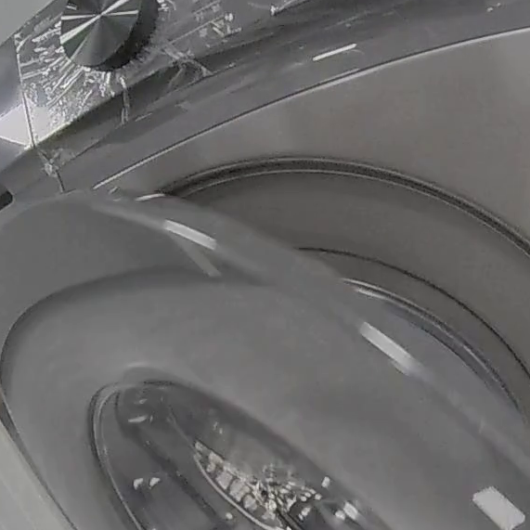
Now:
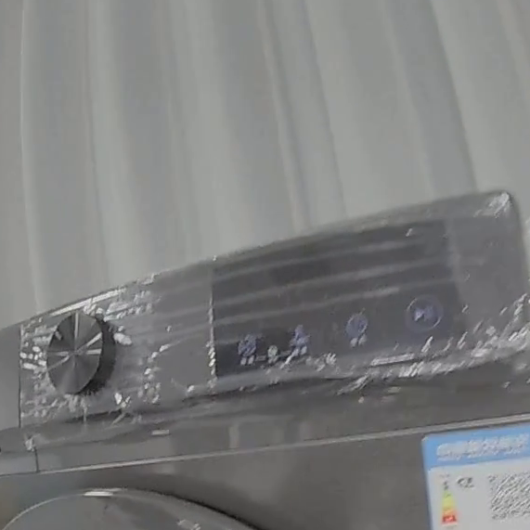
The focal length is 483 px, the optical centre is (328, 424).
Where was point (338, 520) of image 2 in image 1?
[496, 143]
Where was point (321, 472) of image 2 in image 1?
[470, 82]
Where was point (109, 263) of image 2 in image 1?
hidden
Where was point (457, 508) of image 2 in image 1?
out of view
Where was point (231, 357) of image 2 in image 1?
out of view
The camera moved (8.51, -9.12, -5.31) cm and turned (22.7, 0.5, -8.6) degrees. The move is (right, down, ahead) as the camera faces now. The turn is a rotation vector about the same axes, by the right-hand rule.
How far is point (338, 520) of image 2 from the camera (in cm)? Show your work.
Same point in image 1: (496, 143)
Lens distortion: too large to triangulate
Estimated depth ≈ 29.1 cm
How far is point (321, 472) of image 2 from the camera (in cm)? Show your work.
Same point in image 1: (470, 82)
Lens distortion: too large to triangulate
Estimated depth ≈ 28.8 cm
